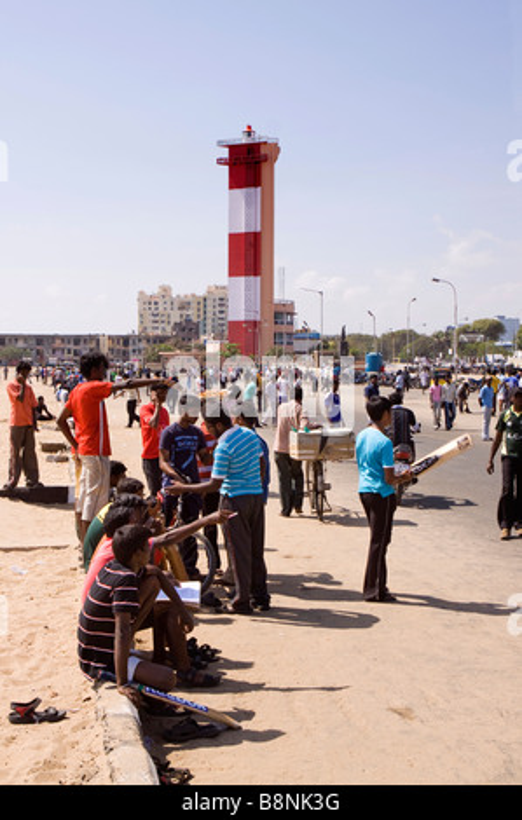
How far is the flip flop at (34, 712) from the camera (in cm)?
487.1
